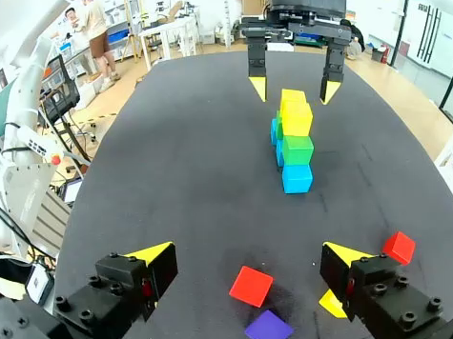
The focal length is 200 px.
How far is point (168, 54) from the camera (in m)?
2.261
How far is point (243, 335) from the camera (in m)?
0.149
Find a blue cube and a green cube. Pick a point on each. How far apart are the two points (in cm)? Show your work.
Blue cube: at (298, 177), depth ≈ 23.5 cm
Green cube: at (298, 146), depth ≈ 22.5 cm
Gap in the image plane ≈ 3.6 cm
Depth gap = 23.5 - 22.5 = 1.0 cm
Straight-line distance = sqrt(gap in the image plane^2 + depth gap^2) = sqrt(3.6^2 + 1.0^2) = 3.7 cm
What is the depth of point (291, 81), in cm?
46.3
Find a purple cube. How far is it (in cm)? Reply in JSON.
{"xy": [267, 329], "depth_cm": 13.0}
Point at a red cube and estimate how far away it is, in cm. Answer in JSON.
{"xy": [251, 287], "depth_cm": 15.6}
